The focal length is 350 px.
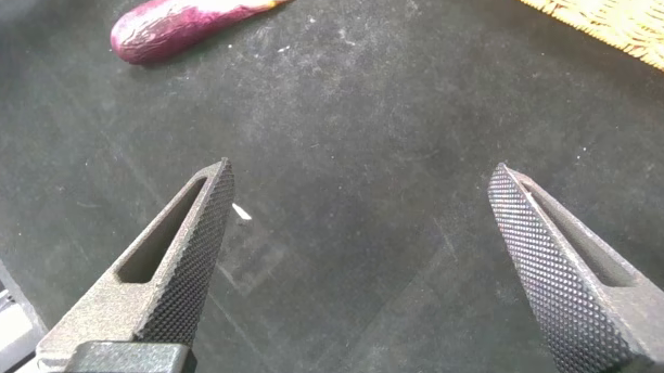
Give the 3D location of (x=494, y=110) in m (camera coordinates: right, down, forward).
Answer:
(0.120, -0.056, 0.259)

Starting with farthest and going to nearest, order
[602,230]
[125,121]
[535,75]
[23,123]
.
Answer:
[23,123] > [125,121] > [535,75] > [602,230]

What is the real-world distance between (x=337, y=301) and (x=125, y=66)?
307mm

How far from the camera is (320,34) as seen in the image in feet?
1.019

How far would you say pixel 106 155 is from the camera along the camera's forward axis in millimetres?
328

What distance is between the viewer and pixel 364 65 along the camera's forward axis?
0.293 m

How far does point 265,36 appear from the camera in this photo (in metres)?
0.323

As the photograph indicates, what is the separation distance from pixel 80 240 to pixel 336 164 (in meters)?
0.240

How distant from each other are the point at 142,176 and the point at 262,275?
0.146 meters

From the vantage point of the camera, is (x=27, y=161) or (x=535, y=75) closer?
(x=535, y=75)

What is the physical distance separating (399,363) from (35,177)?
373 millimetres

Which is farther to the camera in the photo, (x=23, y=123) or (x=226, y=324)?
(x=23, y=123)

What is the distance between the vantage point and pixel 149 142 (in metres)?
0.321

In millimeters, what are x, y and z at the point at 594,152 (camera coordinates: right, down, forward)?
(179, -23, 236)

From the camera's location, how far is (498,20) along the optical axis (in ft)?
0.906

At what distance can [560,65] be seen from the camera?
0.256m

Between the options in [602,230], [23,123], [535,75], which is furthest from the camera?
[23,123]

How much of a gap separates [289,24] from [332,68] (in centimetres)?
6.5

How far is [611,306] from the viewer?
7.2cm

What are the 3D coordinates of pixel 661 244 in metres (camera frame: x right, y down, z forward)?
(0.205, 0.036, 0.215)

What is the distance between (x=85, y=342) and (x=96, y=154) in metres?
0.316

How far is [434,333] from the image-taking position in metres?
0.231

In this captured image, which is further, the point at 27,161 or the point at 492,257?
the point at 27,161
